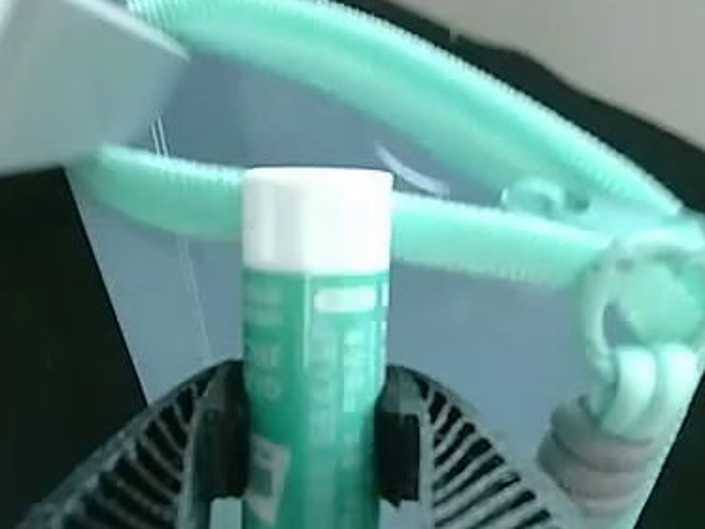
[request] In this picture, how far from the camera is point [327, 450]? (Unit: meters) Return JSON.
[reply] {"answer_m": 0.124}
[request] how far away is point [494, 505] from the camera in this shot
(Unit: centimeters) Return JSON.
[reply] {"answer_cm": 9.9}
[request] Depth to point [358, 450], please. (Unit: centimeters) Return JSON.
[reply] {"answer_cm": 12.6}
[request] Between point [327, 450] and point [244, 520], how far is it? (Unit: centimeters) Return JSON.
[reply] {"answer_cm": 1.9}
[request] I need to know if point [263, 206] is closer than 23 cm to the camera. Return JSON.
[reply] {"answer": true}
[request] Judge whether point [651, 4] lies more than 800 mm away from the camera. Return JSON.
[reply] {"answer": false}
